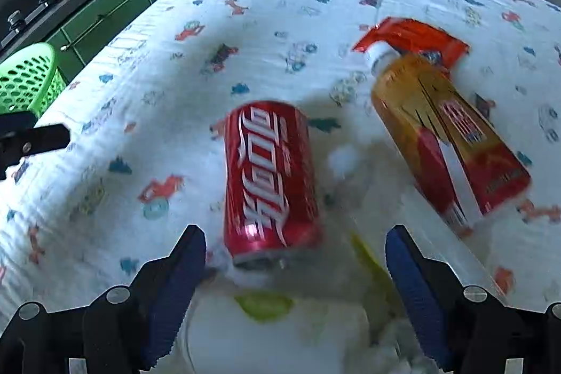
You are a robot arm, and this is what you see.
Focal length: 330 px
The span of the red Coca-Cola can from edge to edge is 0.055 metres.
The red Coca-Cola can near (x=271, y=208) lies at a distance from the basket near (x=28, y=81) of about 0.602 metres.
